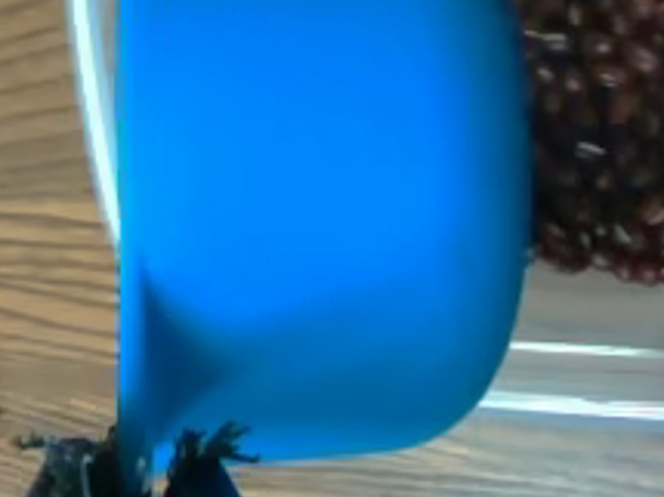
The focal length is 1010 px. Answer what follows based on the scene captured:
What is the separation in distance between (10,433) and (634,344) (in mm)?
214

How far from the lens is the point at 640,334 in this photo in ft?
0.785

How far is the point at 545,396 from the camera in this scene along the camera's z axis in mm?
255

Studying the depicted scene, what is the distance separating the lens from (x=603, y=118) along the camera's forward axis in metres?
0.194

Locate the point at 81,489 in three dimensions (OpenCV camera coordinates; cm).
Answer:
(-2.0, 1.9, 7.9)

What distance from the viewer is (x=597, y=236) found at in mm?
199

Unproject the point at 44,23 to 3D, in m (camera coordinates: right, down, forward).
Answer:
(-0.087, -0.068, 0.292)

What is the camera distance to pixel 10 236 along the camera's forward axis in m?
0.324

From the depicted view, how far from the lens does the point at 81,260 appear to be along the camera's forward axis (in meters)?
0.313

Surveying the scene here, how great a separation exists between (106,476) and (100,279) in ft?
0.770

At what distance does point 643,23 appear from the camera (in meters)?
0.186

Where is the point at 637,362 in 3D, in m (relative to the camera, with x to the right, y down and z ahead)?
(0.066, 0.024, 0.241)

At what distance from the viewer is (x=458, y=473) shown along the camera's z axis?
0.271m

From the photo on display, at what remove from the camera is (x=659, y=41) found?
18.6 cm
